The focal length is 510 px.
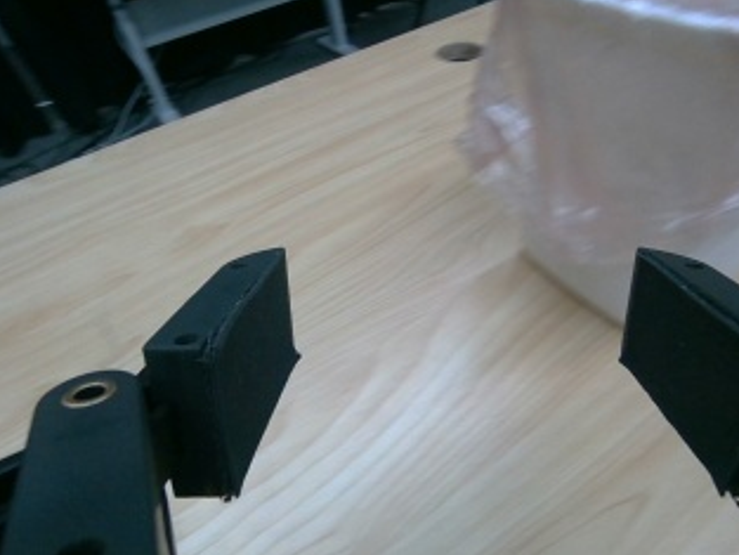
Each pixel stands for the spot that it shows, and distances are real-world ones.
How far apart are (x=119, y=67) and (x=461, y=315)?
1993 mm

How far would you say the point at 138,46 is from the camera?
5.663 ft

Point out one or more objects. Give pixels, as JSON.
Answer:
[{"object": "bin", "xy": [671, 135]}]

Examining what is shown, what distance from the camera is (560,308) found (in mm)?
271

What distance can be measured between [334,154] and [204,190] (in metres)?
0.102

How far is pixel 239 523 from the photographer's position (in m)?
0.221

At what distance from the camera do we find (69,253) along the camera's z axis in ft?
1.205

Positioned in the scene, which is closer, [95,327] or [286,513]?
[286,513]

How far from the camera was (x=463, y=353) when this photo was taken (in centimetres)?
26.1

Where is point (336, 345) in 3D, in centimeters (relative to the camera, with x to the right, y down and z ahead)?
(-1.7, 3.7, 27.7)

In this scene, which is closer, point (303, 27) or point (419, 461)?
point (419, 461)

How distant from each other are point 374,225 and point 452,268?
66 mm

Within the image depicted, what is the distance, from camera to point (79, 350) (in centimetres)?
30.3

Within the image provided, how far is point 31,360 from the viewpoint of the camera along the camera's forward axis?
0.304 metres

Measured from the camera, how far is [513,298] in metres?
0.280

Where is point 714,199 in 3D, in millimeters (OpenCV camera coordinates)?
(131, -30, 182)

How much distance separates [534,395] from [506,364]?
0.85 inches

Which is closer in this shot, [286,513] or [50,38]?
[286,513]
